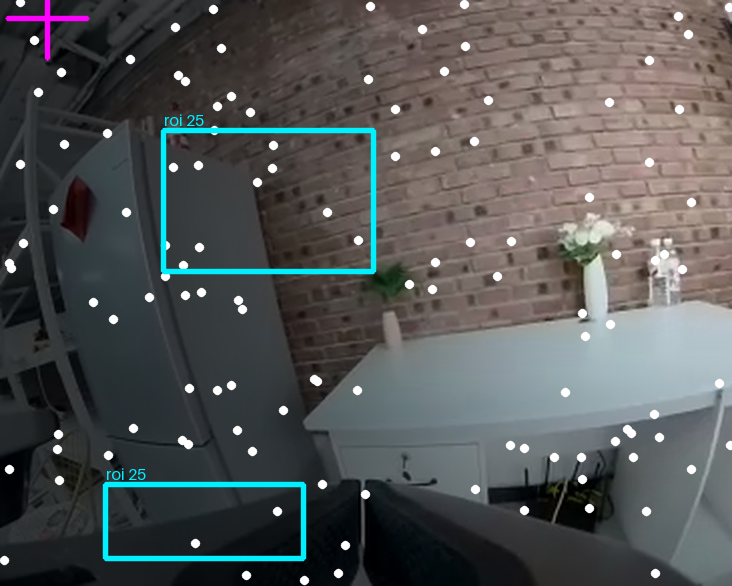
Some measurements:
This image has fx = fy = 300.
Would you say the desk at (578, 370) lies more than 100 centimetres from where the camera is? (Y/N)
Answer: N
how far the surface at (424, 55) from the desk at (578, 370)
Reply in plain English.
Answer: Taking depth into account, the surface at (424, 55) and the desk at (578, 370) are 114.4 centimetres apart.
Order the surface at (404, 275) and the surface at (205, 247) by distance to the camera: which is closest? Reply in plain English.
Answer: Out of the surface at (404, 275) and the surface at (205, 247), closest to the camera is the surface at (205, 247).
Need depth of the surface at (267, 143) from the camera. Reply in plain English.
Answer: The z-distance from the camera to the surface at (267, 143) is 117.4 centimetres.
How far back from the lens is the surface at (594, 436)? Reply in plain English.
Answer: The estimated depth of the surface at (594, 436) from the camera is 88.7 centimetres.
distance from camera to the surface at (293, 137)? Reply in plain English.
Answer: The surface at (293, 137) sits 114.2 centimetres from the camera.
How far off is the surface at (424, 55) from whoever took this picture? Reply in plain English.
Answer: The camera sees the surface at (424, 55) at a depth of 98.0 centimetres.
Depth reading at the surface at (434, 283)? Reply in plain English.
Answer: The range from the camera to the surface at (434, 283) is 106.5 centimetres.
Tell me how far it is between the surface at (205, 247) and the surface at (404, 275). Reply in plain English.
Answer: Measured point to point, the surface at (205, 247) and the surface at (404, 275) are 63.1 centimetres apart.
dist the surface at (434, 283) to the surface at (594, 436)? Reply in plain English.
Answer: A string stretched from the surface at (434, 283) to the surface at (594, 436) would measure 83.3 centimetres.
